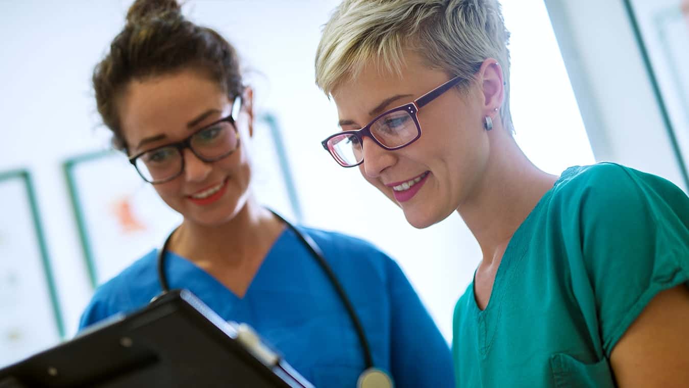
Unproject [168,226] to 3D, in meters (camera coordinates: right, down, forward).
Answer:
(-0.69, 0.13, 2.54)

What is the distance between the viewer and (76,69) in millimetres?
2395

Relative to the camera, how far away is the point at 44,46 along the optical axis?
7.56 feet

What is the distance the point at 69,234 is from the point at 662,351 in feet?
7.51

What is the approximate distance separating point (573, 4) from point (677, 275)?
35.0 inches

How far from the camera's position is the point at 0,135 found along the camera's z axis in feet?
7.84

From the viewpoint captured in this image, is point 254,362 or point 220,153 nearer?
point 254,362

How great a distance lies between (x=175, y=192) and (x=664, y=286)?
0.87 m

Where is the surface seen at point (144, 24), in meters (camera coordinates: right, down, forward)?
(-0.38, -0.33, 1.25)

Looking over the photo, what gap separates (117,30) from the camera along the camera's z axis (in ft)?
4.44

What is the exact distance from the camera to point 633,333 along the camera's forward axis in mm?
612

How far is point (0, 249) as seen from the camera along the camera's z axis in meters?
2.40

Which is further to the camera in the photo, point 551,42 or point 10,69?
point 10,69

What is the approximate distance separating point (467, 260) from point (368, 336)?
70 cm

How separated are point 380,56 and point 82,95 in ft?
6.49

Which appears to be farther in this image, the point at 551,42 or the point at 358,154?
the point at 551,42

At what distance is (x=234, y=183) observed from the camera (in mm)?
1235

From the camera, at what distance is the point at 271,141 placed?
2.61m

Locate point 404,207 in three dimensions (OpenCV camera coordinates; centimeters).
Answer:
(8, 2, 82)

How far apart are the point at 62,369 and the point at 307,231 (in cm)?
79

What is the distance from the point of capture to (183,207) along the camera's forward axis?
1.23 m

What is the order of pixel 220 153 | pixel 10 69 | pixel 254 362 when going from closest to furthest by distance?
pixel 254 362
pixel 220 153
pixel 10 69

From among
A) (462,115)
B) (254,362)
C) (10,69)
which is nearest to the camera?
(254,362)
